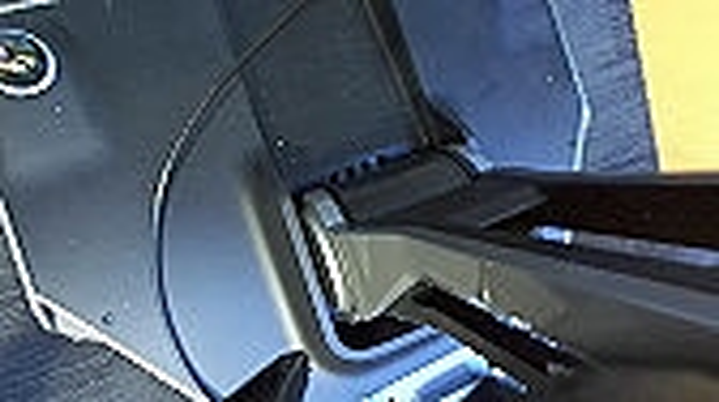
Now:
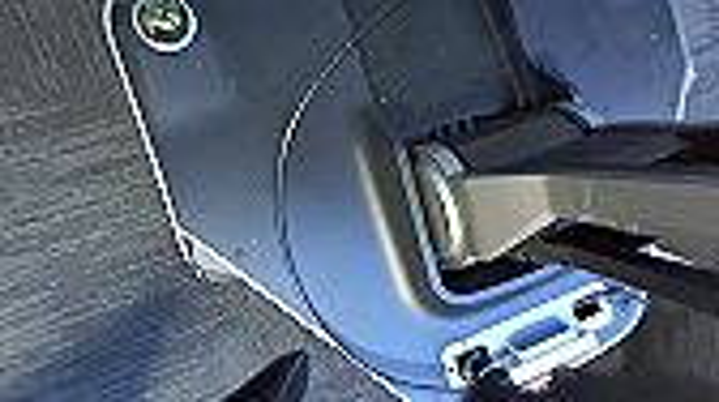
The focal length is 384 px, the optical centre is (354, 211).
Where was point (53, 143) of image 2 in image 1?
out of view
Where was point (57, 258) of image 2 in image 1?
out of view
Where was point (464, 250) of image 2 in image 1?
[349, 306]
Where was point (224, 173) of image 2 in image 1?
[90, 227]
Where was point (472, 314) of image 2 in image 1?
[376, 368]
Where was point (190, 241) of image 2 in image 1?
[50, 309]
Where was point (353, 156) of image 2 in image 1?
[241, 202]
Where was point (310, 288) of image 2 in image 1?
[192, 351]
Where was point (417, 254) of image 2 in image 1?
[310, 309]
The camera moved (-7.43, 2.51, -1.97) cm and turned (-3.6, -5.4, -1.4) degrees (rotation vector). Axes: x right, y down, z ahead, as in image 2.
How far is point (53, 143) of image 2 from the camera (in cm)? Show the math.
Same point in image 1: out of view, so can't triangulate
Estimated depth ≈ 59.0 cm
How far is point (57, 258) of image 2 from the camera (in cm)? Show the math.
Same point in image 1: out of view, so can't triangulate
Estimated depth ≈ 61.2 cm
